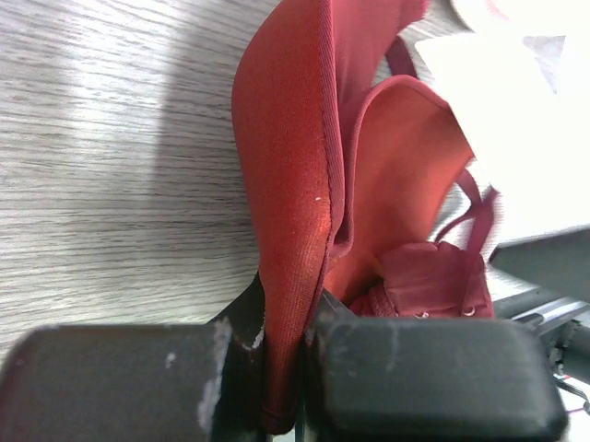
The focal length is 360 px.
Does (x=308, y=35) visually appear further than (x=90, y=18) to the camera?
No

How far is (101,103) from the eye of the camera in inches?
4.42

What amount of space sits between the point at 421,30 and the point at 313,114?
15.3 centimetres

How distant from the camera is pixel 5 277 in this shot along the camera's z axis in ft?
0.349

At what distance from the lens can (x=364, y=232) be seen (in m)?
0.165

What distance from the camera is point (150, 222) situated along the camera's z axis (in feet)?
0.420

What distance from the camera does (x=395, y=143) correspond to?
154 mm

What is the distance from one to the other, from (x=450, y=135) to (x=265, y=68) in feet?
0.357

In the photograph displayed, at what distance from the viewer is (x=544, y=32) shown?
0.258 metres

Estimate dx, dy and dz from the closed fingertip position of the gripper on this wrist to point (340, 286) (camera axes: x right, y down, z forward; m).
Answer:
(0.024, 0.011, 0.014)

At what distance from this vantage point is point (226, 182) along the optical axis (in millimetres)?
142

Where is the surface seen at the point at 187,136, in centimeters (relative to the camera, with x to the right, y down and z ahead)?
(-3.9, -3.1, 13.0)

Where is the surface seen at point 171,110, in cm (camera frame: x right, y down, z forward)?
(-4.3, -3.9, 12.5)

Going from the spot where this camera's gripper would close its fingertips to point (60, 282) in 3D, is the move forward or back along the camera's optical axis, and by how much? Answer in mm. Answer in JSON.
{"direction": "back", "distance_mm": 34}

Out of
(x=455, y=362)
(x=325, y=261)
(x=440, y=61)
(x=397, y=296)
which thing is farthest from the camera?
(x=440, y=61)

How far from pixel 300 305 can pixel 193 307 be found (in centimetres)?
8.1

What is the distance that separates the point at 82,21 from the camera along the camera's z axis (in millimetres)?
105

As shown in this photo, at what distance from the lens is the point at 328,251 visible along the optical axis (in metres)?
0.075

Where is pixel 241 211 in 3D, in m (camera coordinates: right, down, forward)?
(-0.022, -0.005, 0.148)

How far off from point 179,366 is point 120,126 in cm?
10.6

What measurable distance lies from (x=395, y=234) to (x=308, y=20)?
0.117 meters

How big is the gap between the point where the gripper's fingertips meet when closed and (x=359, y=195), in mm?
44

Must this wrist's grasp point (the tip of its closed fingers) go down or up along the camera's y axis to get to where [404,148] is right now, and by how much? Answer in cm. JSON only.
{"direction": "up", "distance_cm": 5.1}

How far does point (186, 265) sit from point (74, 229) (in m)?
0.040

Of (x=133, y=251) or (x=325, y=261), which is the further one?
(x=133, y=251)

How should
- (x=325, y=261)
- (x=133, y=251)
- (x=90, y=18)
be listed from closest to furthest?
(x=325, y=261), (x=90, y=18), (x=133, y=251)

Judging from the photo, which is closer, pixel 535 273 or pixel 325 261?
pixel 325 261
